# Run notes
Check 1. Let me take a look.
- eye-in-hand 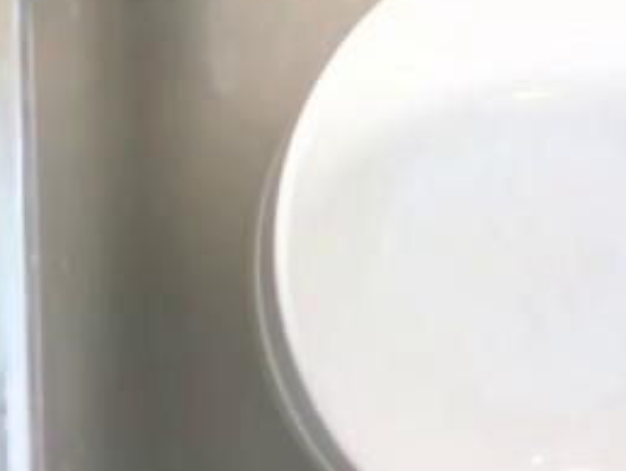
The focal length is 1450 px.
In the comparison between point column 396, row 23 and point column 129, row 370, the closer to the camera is point column 396, row 23.
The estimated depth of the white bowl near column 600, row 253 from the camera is 34.8 centimetres.
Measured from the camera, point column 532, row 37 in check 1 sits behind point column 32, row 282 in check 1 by 11.1 centimetres.
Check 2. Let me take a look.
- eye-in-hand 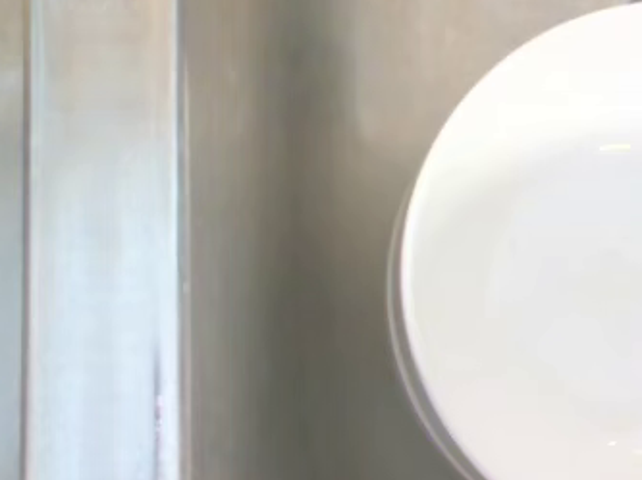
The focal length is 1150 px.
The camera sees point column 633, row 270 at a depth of 32.6 centimetres.
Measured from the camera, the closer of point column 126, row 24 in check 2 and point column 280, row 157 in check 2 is point column 126, row 24 in check 2.
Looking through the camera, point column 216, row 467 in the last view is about 23.8 centimetres away.
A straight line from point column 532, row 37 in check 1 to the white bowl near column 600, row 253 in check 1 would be 5.4 centimetres long.
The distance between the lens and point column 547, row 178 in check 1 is 34.6 centimetres.
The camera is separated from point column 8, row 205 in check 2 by 41.1 centimetres.
